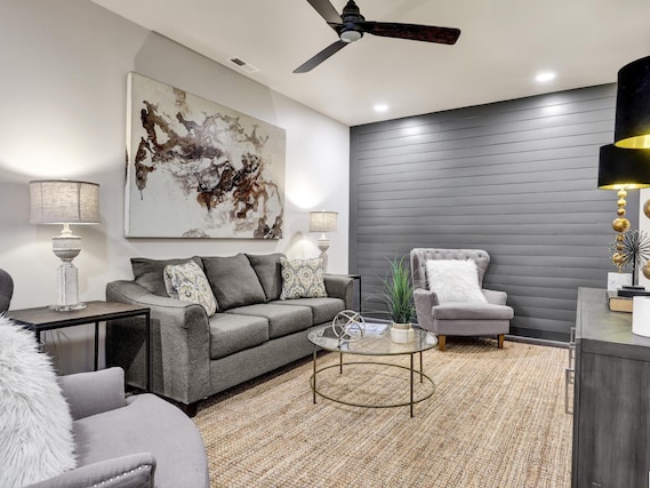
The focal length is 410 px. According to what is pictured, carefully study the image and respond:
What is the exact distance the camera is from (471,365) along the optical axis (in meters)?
3.65

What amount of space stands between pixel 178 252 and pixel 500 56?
331cm

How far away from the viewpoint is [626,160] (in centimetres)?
231

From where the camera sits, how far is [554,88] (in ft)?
14.1

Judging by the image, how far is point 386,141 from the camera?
5.54 meters

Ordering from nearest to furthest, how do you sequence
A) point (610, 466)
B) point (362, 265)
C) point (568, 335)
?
point (610, 466)
point (568, 335)
point (362, 265)

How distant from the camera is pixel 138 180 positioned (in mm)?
3161

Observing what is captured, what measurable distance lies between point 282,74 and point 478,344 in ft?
11.4

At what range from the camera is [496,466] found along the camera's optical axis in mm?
2023

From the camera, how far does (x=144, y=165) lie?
3196 mm

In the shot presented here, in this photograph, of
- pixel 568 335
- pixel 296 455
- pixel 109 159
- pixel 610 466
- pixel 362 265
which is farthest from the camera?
pixel 362 265

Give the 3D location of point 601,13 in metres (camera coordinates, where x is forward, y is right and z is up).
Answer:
(2.88, 1.96, 1.64)

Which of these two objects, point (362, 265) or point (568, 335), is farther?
point (362, 265)

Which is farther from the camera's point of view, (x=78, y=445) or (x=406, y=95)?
(x=406, y=95)

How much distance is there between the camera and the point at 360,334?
2.97 meters

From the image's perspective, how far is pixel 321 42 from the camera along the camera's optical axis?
133 inches

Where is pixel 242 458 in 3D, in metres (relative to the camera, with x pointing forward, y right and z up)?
(2.07, -0.42, -1.09)

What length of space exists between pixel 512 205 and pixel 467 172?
66cm

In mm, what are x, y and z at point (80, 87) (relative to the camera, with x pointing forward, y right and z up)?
(2818, -1689, 1082)

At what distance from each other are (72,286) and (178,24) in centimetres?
209

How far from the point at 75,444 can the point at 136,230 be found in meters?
2.12

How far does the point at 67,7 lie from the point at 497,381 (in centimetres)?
413

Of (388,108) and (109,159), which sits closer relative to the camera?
(109,159)
